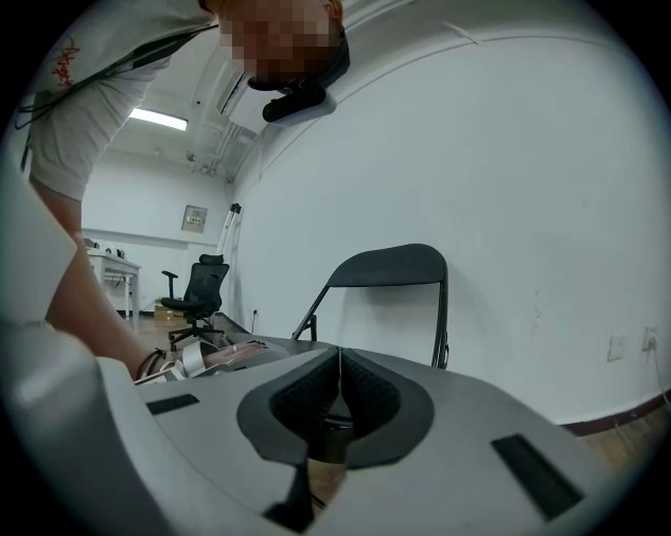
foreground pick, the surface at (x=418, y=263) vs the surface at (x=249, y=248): surface at (x=418, y=263)
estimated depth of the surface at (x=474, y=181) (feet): 1.5
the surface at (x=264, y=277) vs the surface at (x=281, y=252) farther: surface at (x=264, y=277)
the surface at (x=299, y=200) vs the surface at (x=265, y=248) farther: surface at (x=265, y=248)
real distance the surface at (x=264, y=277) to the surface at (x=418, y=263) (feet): 4.8
